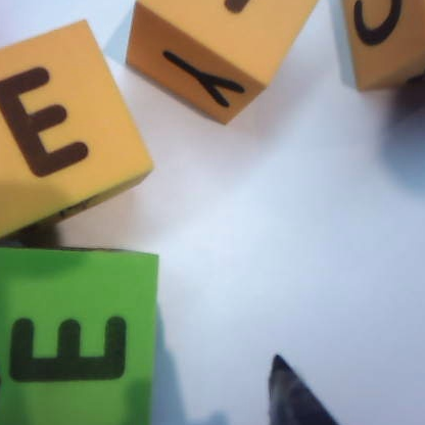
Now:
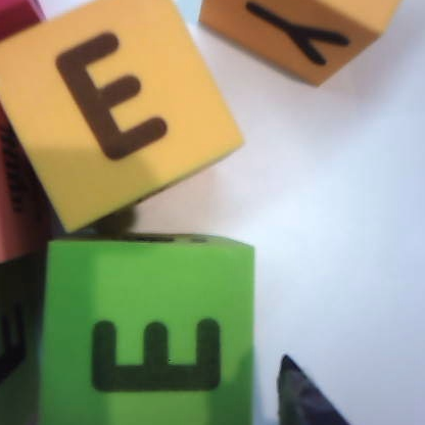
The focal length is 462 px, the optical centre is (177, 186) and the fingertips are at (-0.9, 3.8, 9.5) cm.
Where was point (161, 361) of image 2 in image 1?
[73, 354]
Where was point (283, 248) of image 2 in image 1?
[190, 261]
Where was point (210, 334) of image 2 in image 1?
[117, 330]
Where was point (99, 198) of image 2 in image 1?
[25, 209]
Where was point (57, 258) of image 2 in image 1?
out of view
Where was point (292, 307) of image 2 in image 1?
[198, 314]
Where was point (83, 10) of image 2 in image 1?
[19, 48]
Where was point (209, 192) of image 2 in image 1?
[129, 213]
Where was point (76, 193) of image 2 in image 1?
[3, 204]
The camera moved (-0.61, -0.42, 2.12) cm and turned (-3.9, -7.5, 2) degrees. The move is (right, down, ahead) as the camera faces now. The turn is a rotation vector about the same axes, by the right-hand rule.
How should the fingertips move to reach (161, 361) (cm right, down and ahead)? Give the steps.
Match in image 1: (73, 354)
Lens distortion: small
Corrected for the turn = (73, 354) rotated by (3.9, 7.5, -2) degrees = (142, 319)
Disparity in y = 319 − 361 = -42 px
Pixels from centre = 319 − 186 = 133 px
Depth = (focal length × move down − pixels from centre × move ahead) / disparity = (462 × (-0.42) − 133 × 2.12) / (-42) = (-194.04 − 281.96) / (-42) = -476 / (-42) = 11.3 cm
Right of the camera = (x − centre x) × depth / focal length = (161 − 177) × 11.3 / 462 = -0.4 cm
Down from the camera = (y − centre y) × depth / focal length = (361 − 186) × 11.3 / 462 = 4.3 cm
From the fingertips = (right, down, depth) − fingertips = (-0.4, 4.3, 11.3) − (-0.9, 3.8, 9.5) = (0.5, 0.5, 1.8) cm
If I closed now, would that point be between the fingertips? maybe
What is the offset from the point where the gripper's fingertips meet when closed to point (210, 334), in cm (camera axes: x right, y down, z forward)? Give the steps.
Match in image 1: (117, 330)
Lens distortion: small
Corrected for the turn = (117, 330) rotated by (3.9, 7.5, -2) degrees = (183, 296)
Disparity in y = 296 − 334 = -38 px
Pixels from centre = 296 − 186 = 110 px
Depth = (focal length × move down − pixels from centre × move ahead) / disparity = (462 × (-0.42) − 110 × 2.12) / (-38) = (-194.04 − 233.2) / (-38) = -427.24 / (-38) = 11.2 cm
Right of the camera = (x − centre x) × depth / focal length = (210 − 177) × 11.2 / 462 = 0.8 cm
Down from the camera = (y − centre y) × depth / focal length = (334 − 186) × 11.2 / 462 = 3.6 cm
From the fingertips = (right, down, depth) − fingertips = (0.8, 3.6, 11.2) − (-0.9, 3.8, 9.5) = (1.7, -0.2, 1.7) cm
If I closed now, would that point be between the fingertips? no
